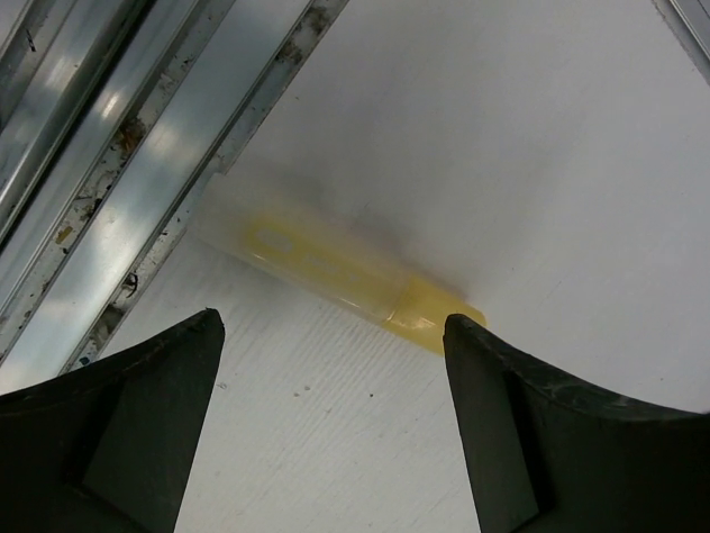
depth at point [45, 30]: 13.3 cm.
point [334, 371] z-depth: 18.6 cm.
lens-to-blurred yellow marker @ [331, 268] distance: 15.2 cm.
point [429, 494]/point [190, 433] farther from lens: Point [429, 494].
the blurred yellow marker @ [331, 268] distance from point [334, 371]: 5.5 cm.
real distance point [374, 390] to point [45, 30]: 17.5 cm.
